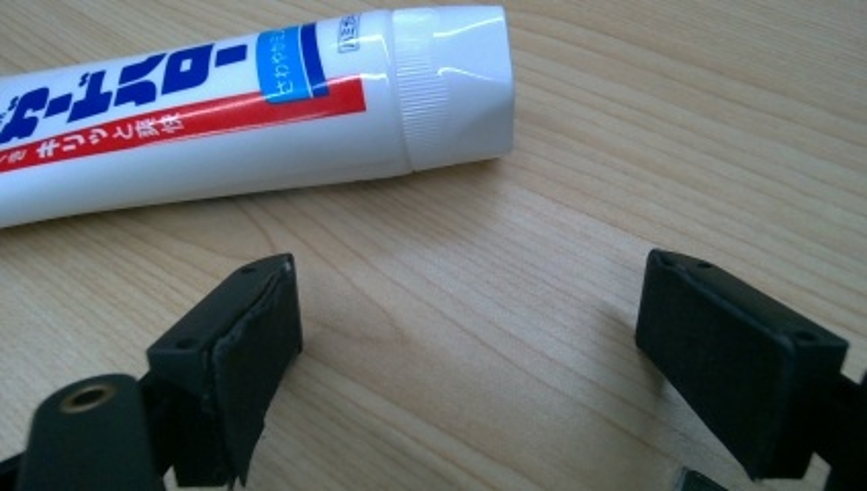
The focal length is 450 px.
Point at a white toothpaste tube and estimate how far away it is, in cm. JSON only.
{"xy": [364, 97], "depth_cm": 9.6}
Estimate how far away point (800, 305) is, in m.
0.11
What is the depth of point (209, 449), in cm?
6.1
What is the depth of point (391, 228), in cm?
12.0
